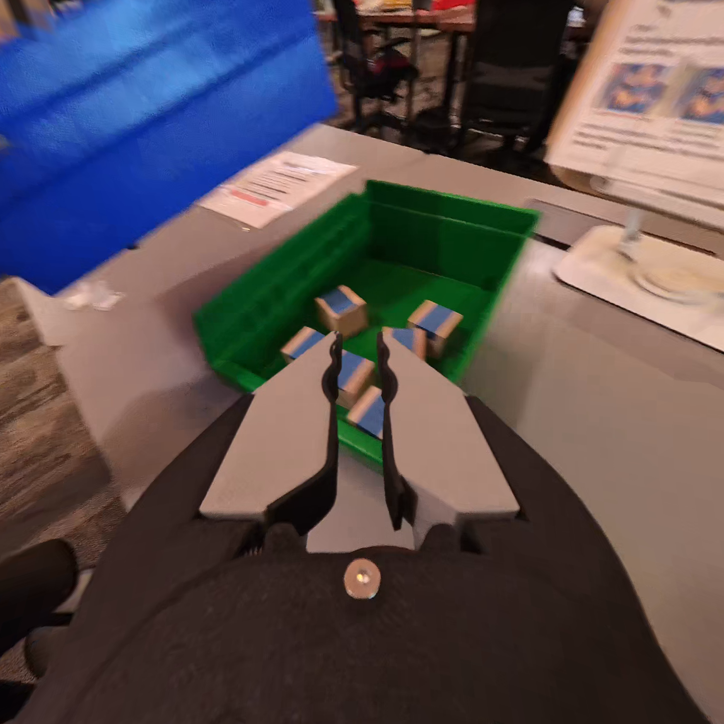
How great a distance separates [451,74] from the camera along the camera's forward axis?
7.633 ft

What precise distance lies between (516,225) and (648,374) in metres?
0.200

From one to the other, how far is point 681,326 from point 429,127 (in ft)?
8.805

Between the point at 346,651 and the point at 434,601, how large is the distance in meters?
0.014

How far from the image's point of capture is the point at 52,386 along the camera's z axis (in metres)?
1.334

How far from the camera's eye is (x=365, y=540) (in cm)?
23.7

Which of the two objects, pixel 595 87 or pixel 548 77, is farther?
pixel 548 77

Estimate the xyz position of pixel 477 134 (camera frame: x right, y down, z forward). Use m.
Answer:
(0.950, -1.881, 2.602)

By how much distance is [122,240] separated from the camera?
223mm

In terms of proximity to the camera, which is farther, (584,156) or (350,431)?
(584,156)

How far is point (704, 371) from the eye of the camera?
0.309 meters

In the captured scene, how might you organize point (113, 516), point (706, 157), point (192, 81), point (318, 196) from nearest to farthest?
point (192, 81), point (706, 157), point (318, 196), point (113, 516)

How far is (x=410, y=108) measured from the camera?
1.929 metres

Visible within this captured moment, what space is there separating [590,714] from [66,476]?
1529 millimetres

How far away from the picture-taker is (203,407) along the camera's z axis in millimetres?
322

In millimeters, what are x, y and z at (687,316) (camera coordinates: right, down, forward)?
(363, -49, 349)

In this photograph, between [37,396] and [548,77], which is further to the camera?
[548,77]

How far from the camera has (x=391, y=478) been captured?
0.074 metres

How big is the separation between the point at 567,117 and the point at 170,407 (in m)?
0.492

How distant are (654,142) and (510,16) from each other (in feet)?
6.366

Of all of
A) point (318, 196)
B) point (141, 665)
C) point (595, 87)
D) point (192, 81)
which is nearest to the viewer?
point (141, 665)

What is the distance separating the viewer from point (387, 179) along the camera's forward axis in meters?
0.621

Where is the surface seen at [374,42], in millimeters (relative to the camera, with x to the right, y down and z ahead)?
(98, -2458, 2428)
